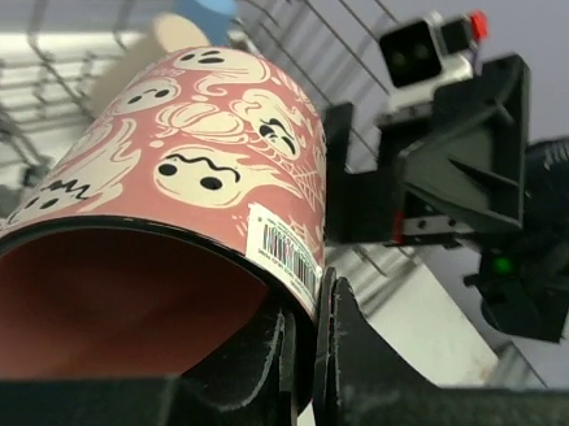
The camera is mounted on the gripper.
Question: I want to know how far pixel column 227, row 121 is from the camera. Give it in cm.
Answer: 14.3 centimeters.

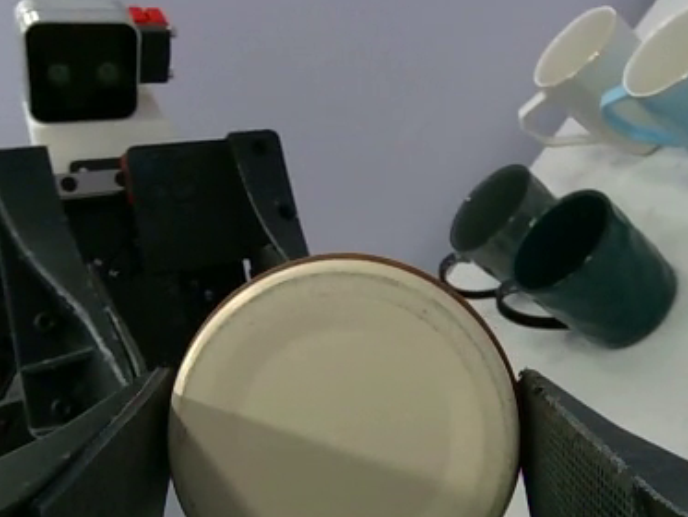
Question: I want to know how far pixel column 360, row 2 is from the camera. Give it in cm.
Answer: 73.9 centimeters.

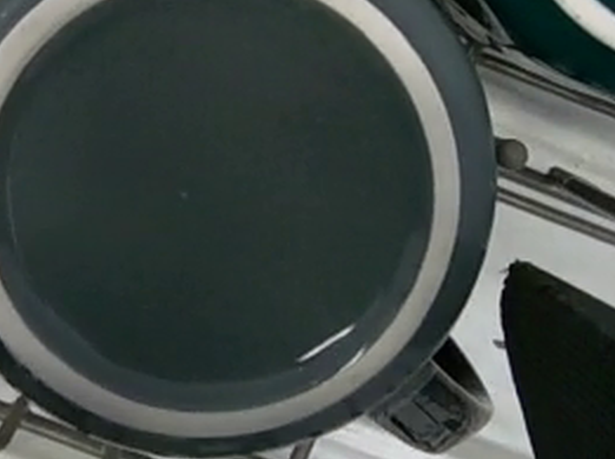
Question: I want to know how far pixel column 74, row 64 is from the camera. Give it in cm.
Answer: 12.3 centimeters.

